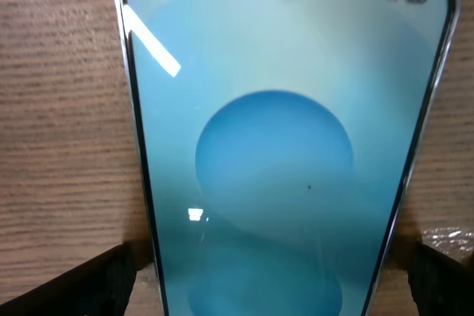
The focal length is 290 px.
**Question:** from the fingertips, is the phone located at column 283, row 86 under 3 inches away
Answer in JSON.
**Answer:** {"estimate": true}

